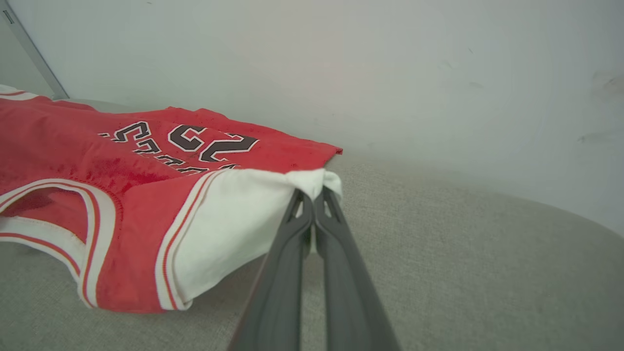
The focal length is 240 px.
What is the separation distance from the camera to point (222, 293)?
0.19 m

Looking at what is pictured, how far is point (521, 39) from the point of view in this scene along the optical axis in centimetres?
32.9

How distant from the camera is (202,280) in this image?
0.14 meters

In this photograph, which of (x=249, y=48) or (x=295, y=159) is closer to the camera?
(x=295, y=159)

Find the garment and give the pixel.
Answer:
[146,161]

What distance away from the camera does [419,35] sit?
0.37 m

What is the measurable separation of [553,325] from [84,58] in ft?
3.49

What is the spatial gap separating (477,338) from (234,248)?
0.20 m

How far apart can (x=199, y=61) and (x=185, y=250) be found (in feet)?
1.68

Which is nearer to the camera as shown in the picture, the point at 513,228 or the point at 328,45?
the point at 513,228

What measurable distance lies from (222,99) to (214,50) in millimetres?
111

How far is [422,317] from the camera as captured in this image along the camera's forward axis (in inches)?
7.31

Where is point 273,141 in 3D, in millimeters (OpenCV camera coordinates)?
(-58, -51, 375)

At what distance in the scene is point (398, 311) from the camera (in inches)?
7.41

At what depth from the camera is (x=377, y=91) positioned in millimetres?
447

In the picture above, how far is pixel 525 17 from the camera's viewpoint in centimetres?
31.2

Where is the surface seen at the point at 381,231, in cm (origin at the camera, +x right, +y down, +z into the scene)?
(7.4, 6.0, 24.5)

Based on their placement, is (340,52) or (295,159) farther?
(340,52)
